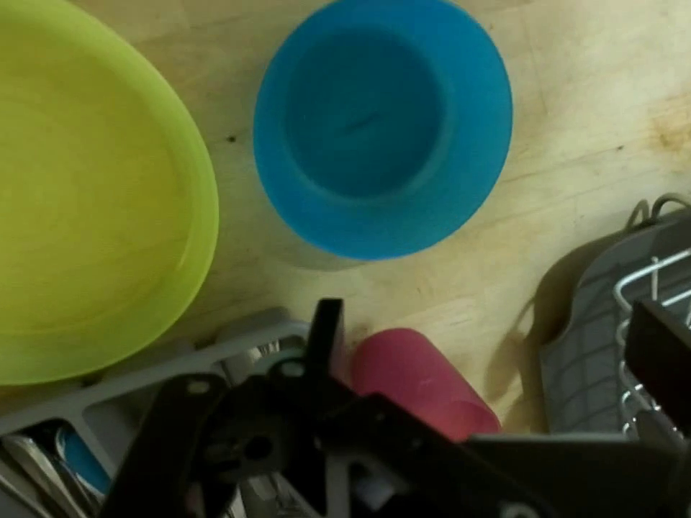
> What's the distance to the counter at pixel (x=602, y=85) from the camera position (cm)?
The depth at the counter at pixel (x=602, y=85) is 30 cm.
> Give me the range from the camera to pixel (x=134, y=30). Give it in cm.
In this image, the depth of pixel (x=134, y=30) is roughly 24 cm.
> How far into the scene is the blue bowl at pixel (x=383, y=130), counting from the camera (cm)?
Looking through the camera, the blue bowl at pixel (x=383, y=130) is about 28 cm away.
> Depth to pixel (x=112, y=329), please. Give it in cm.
Pixel (x=112, y=329) has a depth from the camera of 29 cm.
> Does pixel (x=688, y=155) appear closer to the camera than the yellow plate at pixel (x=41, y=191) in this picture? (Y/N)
N.
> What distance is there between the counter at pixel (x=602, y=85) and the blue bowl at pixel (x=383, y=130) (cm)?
Straight-line distance, the counter at pixel (x=602, y=85) to the blue bowl at pixel (x=383, y=130): 13 cm.
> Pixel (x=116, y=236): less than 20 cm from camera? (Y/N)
N.
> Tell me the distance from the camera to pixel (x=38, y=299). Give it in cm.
The distance from the camera to pixel (x=38, y=299) is 28 cm.
